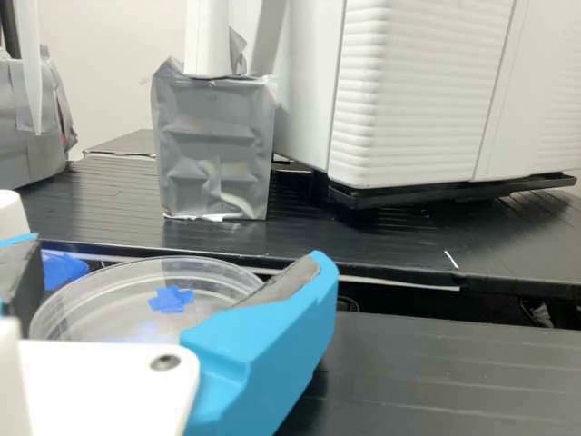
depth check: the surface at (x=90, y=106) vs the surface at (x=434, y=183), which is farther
the surface at (x=90, y=106)
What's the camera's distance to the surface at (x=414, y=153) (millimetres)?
~310 millimeters
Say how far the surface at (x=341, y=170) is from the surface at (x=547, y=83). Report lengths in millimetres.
~207 millimeters
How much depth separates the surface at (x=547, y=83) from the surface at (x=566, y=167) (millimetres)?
~62 millimeters
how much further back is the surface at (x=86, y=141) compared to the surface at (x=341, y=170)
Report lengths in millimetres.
~557 millimeters
